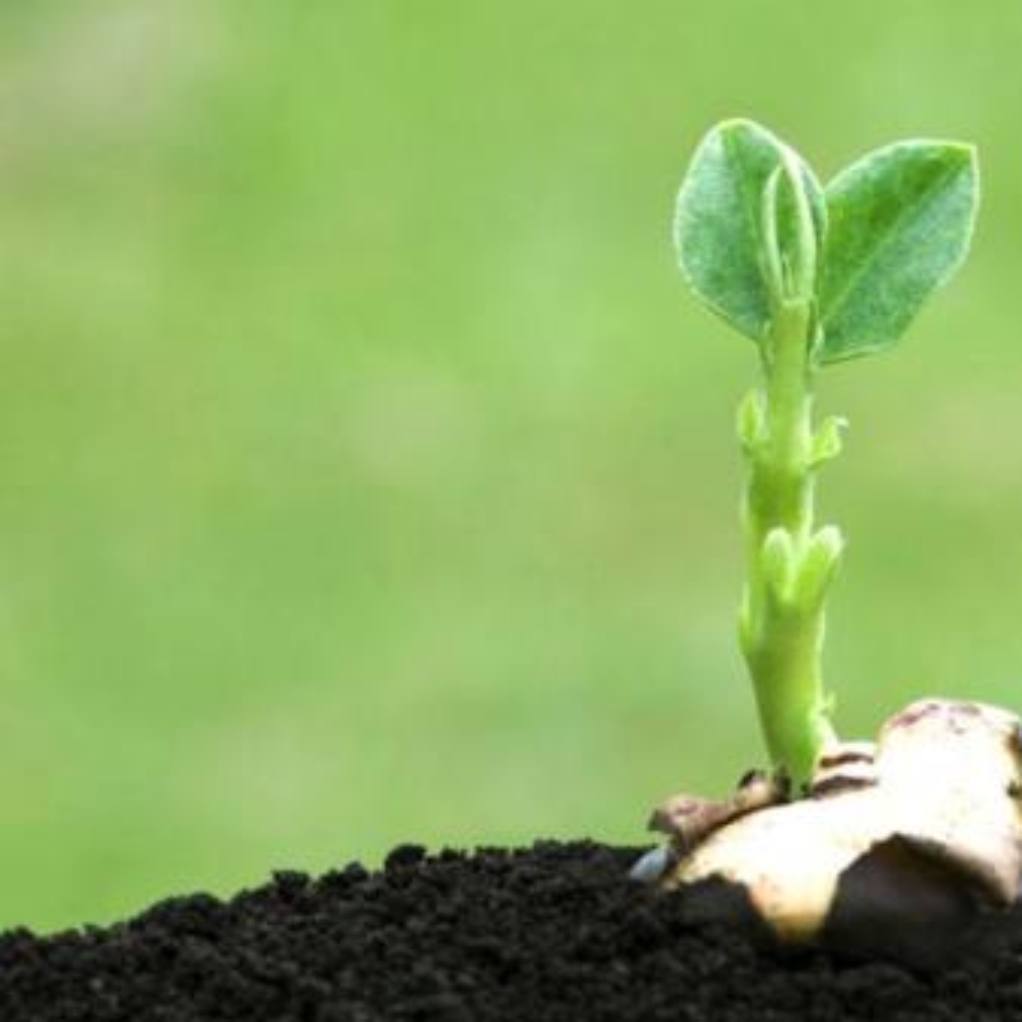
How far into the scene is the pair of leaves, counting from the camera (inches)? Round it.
11
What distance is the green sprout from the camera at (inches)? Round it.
11
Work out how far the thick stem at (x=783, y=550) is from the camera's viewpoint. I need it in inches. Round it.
11
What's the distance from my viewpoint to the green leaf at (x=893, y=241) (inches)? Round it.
11
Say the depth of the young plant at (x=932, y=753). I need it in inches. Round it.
11
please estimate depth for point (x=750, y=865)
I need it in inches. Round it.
11
